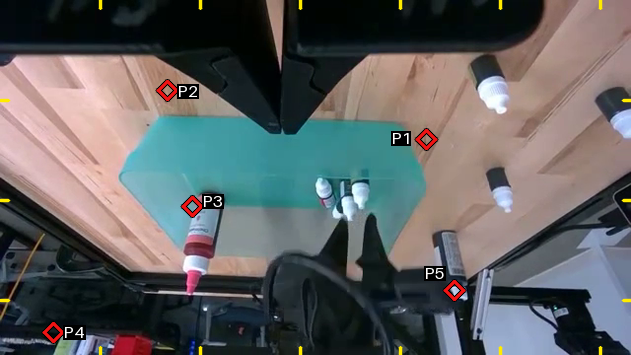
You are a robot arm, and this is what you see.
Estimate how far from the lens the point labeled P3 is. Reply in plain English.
About 41 cm.
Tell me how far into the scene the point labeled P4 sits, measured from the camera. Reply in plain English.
Its depth is about 208 cm.
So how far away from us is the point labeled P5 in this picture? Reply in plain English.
The depth is 41 cm.
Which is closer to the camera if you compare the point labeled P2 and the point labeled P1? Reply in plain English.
Pretty sure it's the point labeled P2.
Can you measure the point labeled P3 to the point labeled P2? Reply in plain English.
It's about 18 cm.
